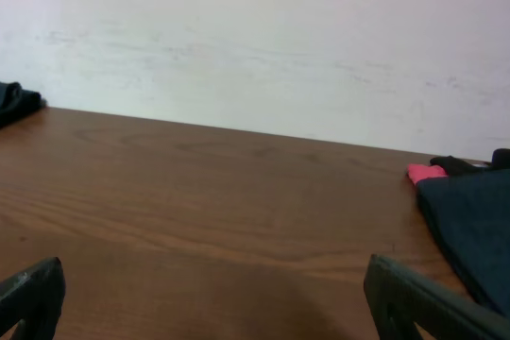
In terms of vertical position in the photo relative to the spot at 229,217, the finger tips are further down.
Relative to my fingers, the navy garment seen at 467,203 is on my right.
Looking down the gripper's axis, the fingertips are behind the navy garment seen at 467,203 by 25.1 cm.
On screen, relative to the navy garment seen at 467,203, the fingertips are lower.
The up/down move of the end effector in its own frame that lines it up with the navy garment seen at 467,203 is 12.2 cm down.
